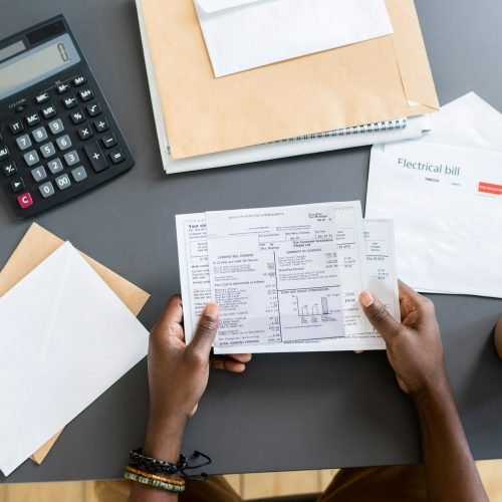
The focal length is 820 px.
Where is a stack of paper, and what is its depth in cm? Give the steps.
Pixel: (287, 276)
Edges: (181, 272), (396, 280)
Size in pixels = sqrt((396 - 181)**2 + (280 - 272)**2) = 215 px
Actual size ~ 21.6 cm
Distance from the camera = focal length * actual size / size in pixels = 820 * 21.6 / 215 = 82.4 cm
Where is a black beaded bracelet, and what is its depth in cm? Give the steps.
Pixel: (169, 465)
Edges: (130, 458), (210, 463)
Size in pixels = sqrt((210 - 130)**2 + (463 - 458)**2) = 80 px
Actual size ~ 8.2 cm
Distance from the camera = focal length * actual size / size in pixels = 820 * 8.2 / 80 = 84.0 cm
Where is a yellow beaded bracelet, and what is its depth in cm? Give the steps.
Pixel: (154, 482)
Edges: (123, 474), (184, 490)
Size in pixels = sqrt((184 - 123)**2 + (490 - 474)**2) = 63 px
Actual size ~ 6.4 cm
Distance from the camera = focal length * actual size / size in pixels = 820 * 6.4 / 63 = 83.3 cm
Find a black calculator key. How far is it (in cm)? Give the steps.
Pixel: (95, 157)
Edges: (89, 143), (102, 170)
Size in pixels = sqrt((102 - 89)**2 + (170 - 143)**2) = 30 px
Actual size ~ 3.2 cm
Distance from the camera = focal length * actual size / size in pixels = 820 * 3.2 / 30 = 87.5 cm
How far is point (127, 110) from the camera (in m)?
0.90
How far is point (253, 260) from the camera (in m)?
0.81
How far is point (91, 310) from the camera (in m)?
0.87
